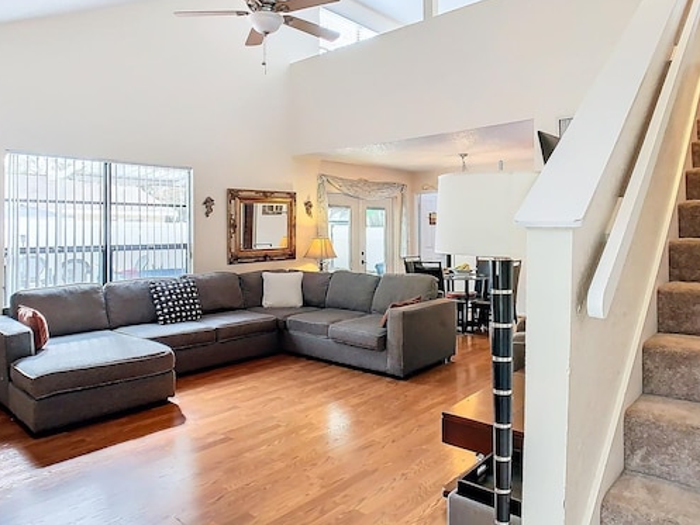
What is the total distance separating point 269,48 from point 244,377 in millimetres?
4410

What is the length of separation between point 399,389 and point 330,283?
203 cm

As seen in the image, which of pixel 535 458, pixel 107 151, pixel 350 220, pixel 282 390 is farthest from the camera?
pixel 350 220

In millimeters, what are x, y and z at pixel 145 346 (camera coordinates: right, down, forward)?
(-1583, 652, 3927)

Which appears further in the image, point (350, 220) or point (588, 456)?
point (350, 220)

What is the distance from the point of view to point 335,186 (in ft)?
24.9

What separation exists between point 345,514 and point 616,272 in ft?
6.00

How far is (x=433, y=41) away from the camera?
16.9 feet

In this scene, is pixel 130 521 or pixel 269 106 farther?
pixel 269 106

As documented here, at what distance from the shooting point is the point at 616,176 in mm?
1364

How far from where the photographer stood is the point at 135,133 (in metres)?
5.32

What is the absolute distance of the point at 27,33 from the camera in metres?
4.52

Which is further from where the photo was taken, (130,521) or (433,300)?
(433,300)

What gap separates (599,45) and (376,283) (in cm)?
318

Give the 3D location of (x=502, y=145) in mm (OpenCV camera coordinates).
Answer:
(1900, -1461, 5971)

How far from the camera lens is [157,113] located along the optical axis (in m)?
5.48

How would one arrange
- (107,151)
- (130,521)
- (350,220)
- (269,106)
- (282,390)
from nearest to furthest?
(130,521) < (282,390) < (107,151) < (269,106) < (350,220)

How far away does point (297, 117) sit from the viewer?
675 centimetres

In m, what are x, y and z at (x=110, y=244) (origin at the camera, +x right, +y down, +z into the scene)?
(-2.49, -0.20, 5.24)

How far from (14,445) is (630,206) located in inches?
147

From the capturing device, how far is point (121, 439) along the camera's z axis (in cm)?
331

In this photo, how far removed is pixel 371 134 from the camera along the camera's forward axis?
231 inches

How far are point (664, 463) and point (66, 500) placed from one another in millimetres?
2682
